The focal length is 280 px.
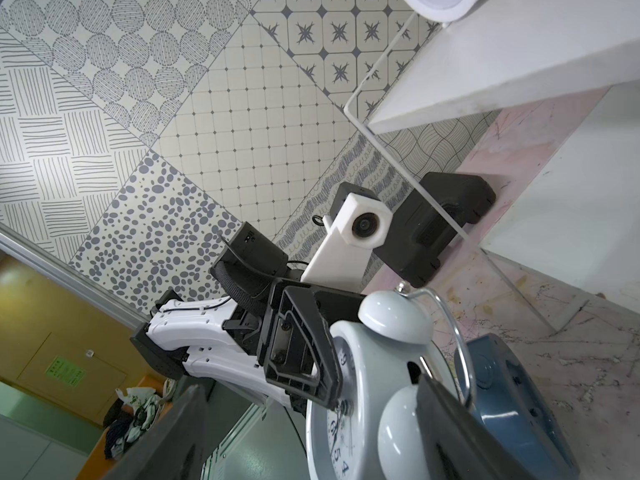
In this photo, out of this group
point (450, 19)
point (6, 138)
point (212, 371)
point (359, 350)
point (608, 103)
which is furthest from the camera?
point (6, 138)

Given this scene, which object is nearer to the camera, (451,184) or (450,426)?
(450,426)

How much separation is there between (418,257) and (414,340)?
0.446 metres

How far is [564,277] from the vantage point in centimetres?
21.9

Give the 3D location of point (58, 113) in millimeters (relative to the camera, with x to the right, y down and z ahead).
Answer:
(-541, -243, 554)

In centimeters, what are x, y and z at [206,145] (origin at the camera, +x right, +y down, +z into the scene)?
(-26.0, -20.1, 62.8)

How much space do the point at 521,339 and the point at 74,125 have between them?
871mm

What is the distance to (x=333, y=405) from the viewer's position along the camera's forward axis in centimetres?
13.5

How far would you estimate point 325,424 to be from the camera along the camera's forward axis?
0.509 feet

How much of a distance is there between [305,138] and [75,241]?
1.877 ft

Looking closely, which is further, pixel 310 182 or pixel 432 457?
pixel 310 182

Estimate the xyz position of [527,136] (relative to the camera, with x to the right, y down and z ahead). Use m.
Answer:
(0.425, -0.197, 0.590)

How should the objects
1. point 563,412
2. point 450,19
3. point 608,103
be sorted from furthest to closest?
point 563,412, point 608,103, point 450,19

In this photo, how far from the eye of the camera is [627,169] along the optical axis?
230mm

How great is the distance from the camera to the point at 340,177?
71.3 cm

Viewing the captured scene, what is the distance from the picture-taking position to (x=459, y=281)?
1.674 ft

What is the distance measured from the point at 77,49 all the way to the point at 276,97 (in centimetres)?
39.9

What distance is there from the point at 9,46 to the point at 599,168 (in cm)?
92.6

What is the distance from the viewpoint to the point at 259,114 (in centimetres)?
63.9

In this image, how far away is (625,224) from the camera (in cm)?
21.0

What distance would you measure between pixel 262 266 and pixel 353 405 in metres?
0.172

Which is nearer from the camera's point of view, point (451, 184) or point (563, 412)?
point (563, 412)

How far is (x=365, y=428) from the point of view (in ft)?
0.358
